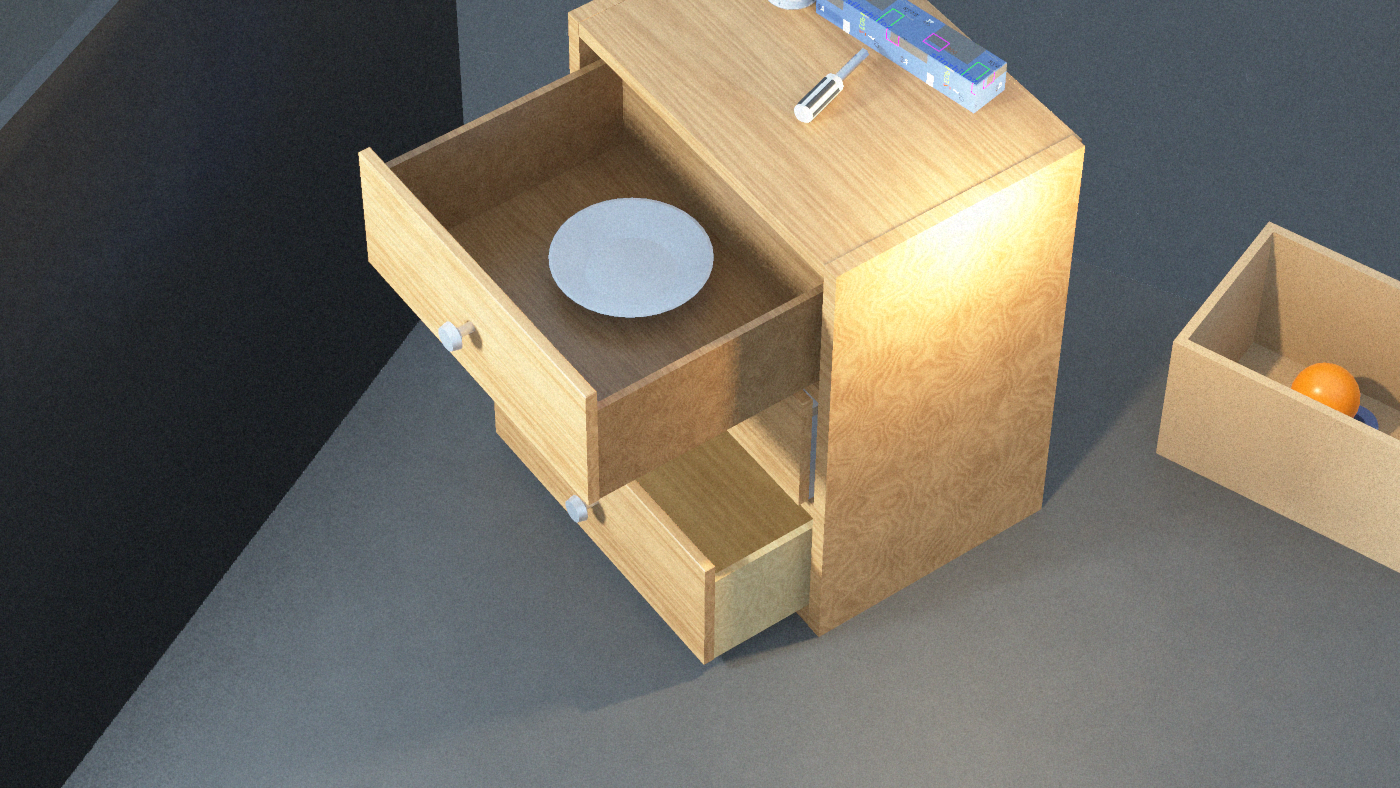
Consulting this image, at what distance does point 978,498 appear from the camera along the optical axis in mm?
3528

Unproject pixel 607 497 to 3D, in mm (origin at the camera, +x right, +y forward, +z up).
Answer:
(-90, 3479, -100)

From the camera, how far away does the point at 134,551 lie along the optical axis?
379.9 centimetres

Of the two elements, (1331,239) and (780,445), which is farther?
(1331,239)

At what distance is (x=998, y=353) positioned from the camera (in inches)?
132.82

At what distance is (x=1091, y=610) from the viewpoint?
3534 mm

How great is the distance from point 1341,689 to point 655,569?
26.56 inches

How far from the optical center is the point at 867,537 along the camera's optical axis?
3.445 m

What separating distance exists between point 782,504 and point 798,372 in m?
0.381

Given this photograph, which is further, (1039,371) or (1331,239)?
(1331,239)

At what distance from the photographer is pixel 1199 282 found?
15.448ft

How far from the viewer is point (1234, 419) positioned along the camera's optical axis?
356.4 cm

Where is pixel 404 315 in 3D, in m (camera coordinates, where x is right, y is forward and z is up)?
(-0.350, 4.244, 0.093)

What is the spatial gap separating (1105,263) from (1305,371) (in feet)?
3.638

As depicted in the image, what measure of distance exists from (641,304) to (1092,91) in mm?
1766

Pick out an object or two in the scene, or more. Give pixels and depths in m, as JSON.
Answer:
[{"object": "plate", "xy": [631, 257], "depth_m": 3.358}]

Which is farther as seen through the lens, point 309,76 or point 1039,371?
point 309,76

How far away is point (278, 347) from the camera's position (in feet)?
12.959
